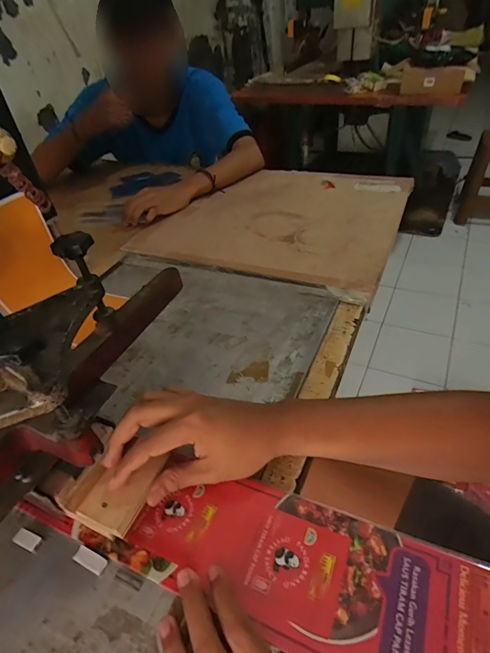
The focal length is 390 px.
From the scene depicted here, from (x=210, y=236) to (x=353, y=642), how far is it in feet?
2.09

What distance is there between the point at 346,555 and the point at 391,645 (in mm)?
60

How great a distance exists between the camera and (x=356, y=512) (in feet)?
1.70

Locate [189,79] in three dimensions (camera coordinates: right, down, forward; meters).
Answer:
(-0.153, -0.682, 1.065)

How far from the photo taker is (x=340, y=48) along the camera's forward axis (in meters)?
2.33

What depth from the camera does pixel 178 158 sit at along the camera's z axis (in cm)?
121.1

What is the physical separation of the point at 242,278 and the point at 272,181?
39.8 centimetres

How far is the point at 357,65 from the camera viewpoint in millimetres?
2383

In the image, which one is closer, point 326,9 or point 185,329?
point 185,329

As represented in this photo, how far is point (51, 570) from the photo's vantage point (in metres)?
0.33

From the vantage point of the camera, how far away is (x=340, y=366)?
473mm

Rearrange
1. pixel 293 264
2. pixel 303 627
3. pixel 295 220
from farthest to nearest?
pixel 295 220, pixel 293 264, pixel 303 627

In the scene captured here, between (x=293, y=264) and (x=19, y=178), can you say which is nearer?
(x=19, y=178)

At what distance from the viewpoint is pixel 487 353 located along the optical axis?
5.567ft

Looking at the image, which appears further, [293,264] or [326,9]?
[326,9]

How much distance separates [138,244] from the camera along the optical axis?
0.75 meters

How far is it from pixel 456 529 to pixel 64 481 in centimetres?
47.4

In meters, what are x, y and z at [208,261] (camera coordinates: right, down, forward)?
(-0.064, -0.115, 0.682)

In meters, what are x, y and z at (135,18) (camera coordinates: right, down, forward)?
(-0.268, -0.753, 0.945)

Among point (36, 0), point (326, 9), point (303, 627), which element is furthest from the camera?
point (326, 9)

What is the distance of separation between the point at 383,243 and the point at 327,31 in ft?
7.69

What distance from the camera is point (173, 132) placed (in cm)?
119.2

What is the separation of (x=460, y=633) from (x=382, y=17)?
266.1 cm
